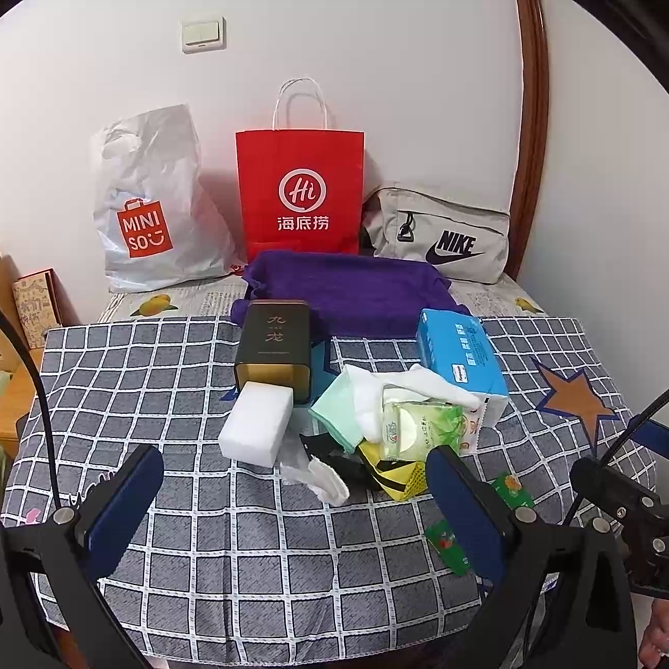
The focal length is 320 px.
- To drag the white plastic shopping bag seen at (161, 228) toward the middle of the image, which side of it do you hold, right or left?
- right
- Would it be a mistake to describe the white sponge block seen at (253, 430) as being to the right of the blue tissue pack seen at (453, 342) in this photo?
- yes
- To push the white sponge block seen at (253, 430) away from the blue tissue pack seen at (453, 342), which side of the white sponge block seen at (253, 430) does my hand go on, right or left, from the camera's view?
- right
